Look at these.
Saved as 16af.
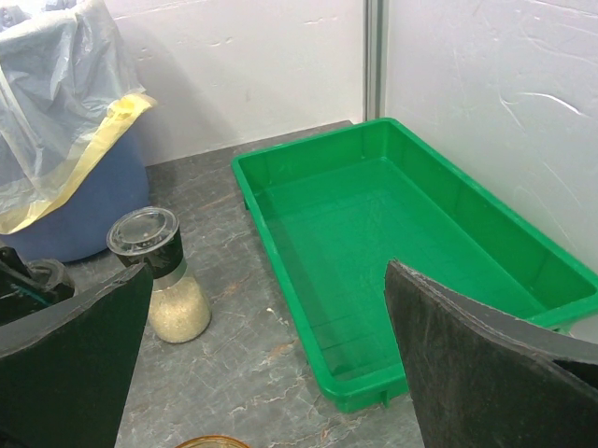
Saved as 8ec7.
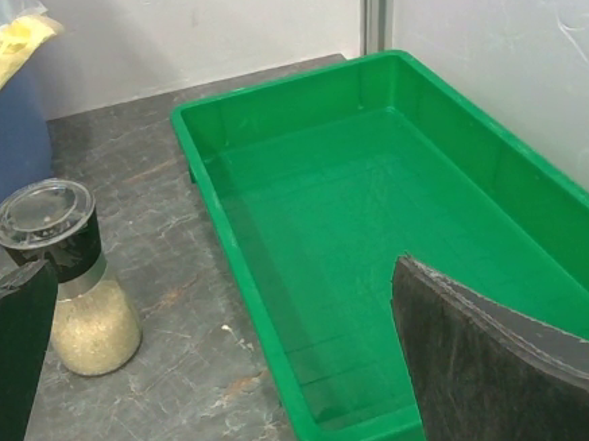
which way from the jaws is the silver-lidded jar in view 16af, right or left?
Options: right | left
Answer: left
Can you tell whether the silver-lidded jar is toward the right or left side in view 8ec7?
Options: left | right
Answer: left
